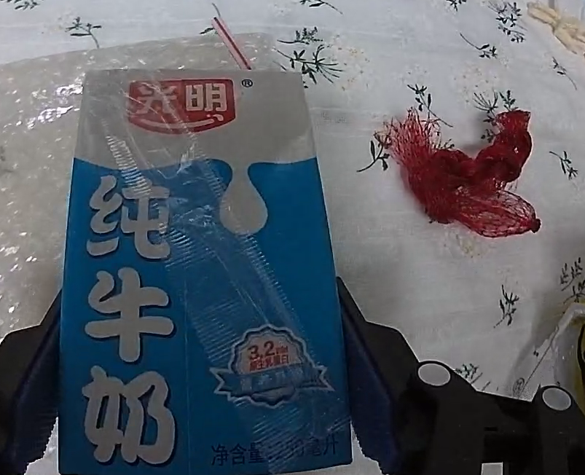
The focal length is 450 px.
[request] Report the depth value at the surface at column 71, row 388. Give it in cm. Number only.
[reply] 7.9
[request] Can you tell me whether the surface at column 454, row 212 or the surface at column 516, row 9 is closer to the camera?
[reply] surface at column 454, row 212
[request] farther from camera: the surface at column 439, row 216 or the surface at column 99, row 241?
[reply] surface at column 439, row 216
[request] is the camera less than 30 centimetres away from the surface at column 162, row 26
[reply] yes
